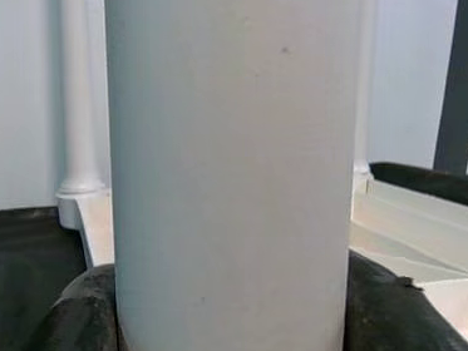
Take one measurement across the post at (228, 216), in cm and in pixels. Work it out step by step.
Actual size ≈ 3.4 cm
Edge pixels: (114, 216), (348, 216)
Apparent size = 348 − 114 = 234 px
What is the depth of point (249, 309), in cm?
6.9
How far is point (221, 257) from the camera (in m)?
0.068
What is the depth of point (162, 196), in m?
0.069
